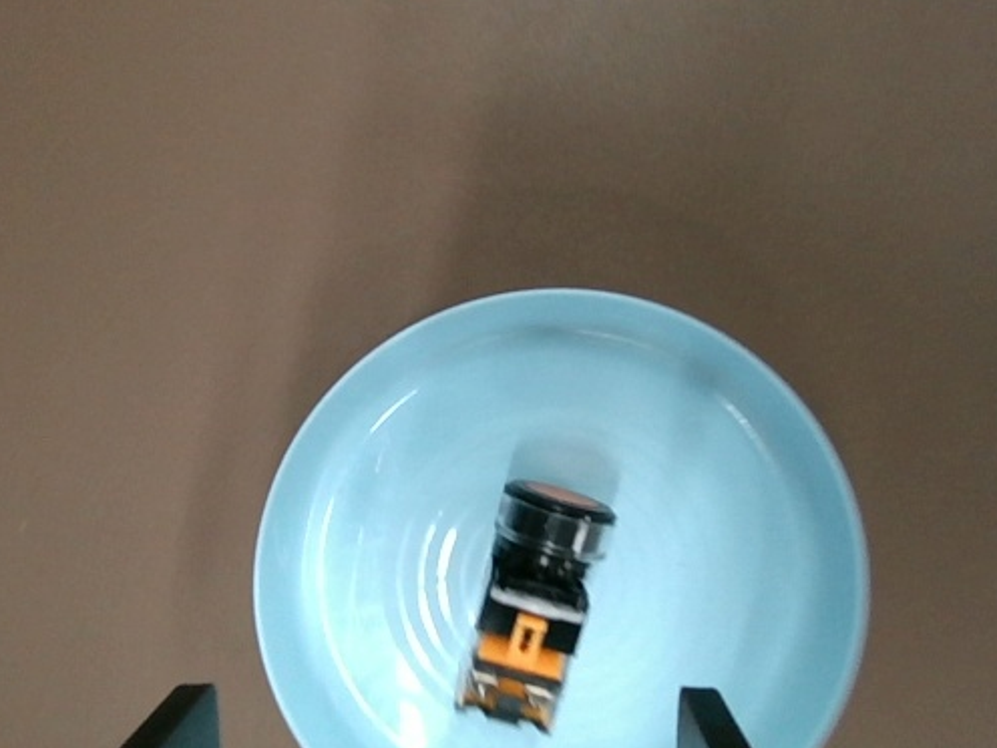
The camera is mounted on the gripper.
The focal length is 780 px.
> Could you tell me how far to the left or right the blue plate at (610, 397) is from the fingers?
Right 0.044 m.
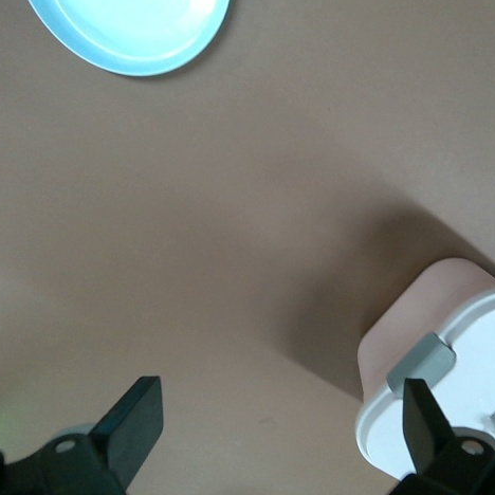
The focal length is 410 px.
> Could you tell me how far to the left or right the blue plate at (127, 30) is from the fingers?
Left 0.159 m.
